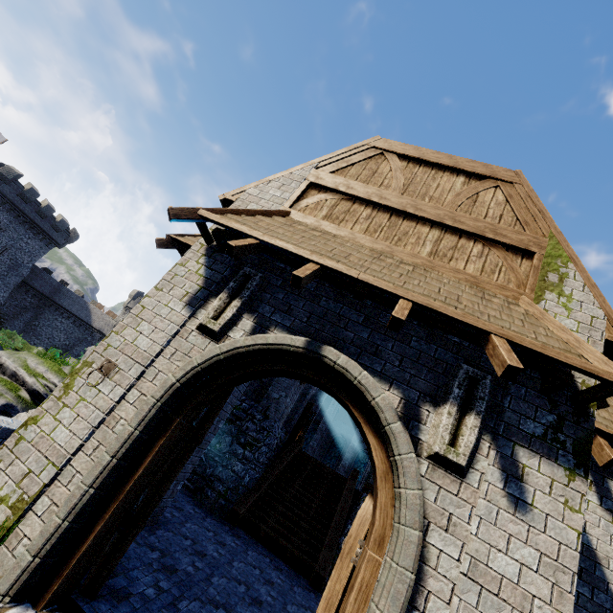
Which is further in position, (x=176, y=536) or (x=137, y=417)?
(x=176, y=536)

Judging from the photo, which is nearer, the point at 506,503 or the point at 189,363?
the point at 506,503

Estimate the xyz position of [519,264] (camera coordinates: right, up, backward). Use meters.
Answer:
(3.50, 0.68, -5.03)

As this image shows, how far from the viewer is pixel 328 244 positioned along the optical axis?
196 inches

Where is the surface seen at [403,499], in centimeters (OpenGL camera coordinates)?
(104, -206, -326)

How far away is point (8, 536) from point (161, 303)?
3239mm

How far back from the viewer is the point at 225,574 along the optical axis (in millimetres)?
6469

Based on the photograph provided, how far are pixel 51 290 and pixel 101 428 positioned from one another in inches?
2174

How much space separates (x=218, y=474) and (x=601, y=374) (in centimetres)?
1088

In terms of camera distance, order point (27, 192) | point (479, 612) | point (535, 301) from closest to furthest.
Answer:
1. point (479, 612)
2. point (535, 301)
3. point (27, 192)

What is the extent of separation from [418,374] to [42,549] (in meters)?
4.70

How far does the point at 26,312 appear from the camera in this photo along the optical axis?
44438 mm

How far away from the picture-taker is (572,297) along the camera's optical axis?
4535 millimetres

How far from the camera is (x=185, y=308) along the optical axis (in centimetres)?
488

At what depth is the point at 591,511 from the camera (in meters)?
5.65

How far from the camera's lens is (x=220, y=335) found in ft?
15.1

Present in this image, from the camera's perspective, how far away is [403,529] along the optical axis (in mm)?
3131

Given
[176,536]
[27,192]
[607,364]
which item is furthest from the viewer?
[27,192]

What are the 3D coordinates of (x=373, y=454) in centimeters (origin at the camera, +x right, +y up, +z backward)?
(81, -181, -375)

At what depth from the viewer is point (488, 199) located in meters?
5.82

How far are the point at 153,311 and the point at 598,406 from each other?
6.78 metres

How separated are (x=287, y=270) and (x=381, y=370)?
2.24 meters
